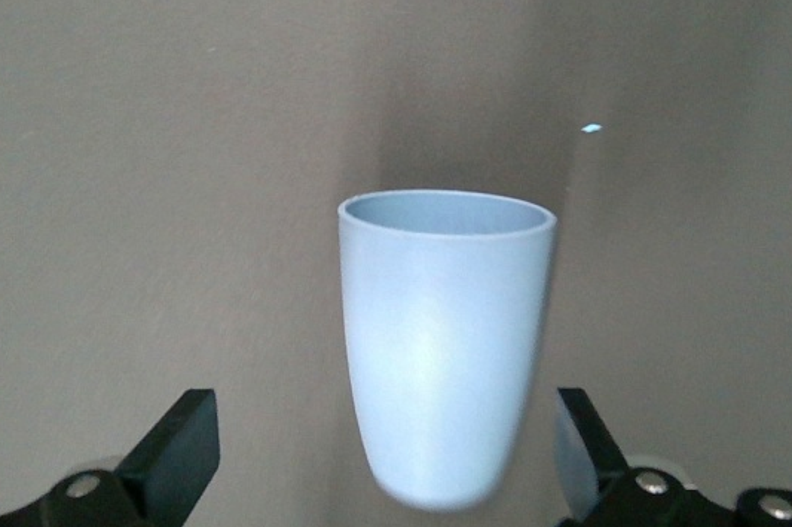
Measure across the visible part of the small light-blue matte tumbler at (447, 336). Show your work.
True size: about 12.5 cm
Opposite edges: (447, 190), (447, 509)
Size in the image = 509 - 190 = 319 px
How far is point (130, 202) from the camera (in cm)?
24.4
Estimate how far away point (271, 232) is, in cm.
24.9
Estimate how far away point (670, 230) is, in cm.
25.8
